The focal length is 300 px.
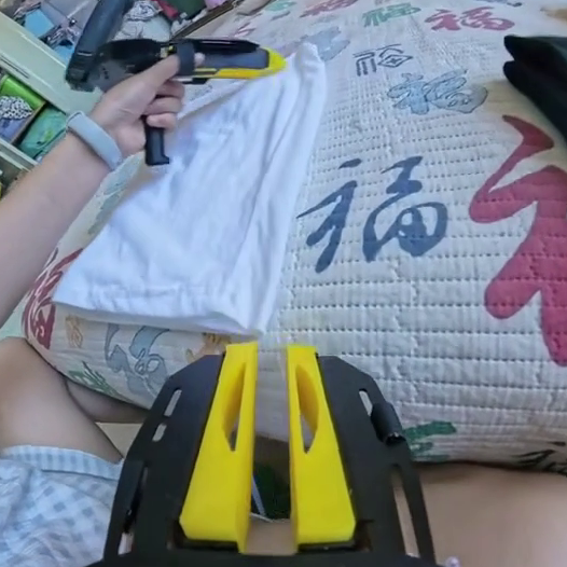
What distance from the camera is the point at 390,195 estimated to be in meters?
0.185

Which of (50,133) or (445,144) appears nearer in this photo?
(445,144)

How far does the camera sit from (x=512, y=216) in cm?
14.0

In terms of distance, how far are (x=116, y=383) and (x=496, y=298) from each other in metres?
0.390

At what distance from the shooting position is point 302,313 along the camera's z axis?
0.175m

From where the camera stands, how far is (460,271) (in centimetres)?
14.0

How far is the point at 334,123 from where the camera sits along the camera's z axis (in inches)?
9.97

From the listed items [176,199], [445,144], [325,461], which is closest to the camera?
[325,461]

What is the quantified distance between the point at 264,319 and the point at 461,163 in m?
0.163

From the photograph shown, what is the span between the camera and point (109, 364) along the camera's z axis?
1.003 feet

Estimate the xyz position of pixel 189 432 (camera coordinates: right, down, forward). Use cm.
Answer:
(-2.6, 3.9, 7.2)

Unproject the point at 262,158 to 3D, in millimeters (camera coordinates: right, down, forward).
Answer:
(-18, -110, 260)

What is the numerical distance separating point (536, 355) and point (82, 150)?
15.72 inches

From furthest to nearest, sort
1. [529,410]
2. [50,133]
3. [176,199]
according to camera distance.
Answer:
[50,133], [176,199], [529,410]

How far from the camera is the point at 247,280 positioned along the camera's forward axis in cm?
19.7

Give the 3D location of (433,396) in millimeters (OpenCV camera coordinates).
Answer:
(78, 54, 137)

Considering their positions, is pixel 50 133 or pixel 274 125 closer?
pixel 274 125

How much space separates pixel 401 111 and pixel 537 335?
197mm

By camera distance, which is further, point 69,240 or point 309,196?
point 69,240

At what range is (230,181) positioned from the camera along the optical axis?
0.261 metres

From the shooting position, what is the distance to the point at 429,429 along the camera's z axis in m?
0.144

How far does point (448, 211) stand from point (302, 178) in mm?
117

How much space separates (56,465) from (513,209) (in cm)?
56.9
